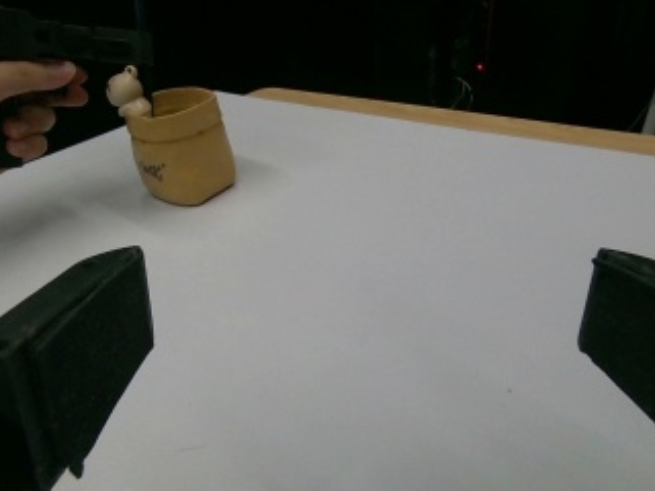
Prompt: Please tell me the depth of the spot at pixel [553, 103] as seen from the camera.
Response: 147.5 cm

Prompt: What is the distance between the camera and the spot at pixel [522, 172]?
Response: 34.1 cm

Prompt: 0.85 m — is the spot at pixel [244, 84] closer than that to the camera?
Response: nope

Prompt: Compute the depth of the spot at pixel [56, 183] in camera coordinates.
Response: 43.8 cm

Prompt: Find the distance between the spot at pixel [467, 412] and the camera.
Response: 18.1 cm

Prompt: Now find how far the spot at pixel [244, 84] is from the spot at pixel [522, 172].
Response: 118.0 cm

